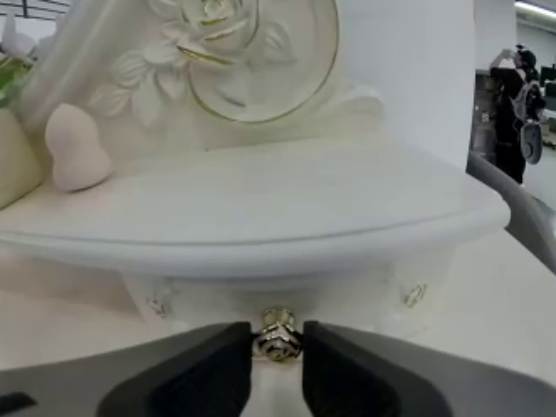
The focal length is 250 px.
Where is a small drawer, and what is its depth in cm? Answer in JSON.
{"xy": [296, 283], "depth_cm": 9.3}
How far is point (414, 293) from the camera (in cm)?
10.9
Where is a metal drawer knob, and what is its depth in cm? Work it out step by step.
Pixel: (274, 338)
Opposite edges: (278, 306), (278, 362)
Span in pixels = 362 - 306 = 56 px
True span ~ 2.1 cm
Distance from the camera = focal length * true span / span in pixels = 250 * 2.1 / 56 = 9.4 cm
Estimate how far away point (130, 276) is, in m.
0.103
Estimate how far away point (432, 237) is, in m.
0.075
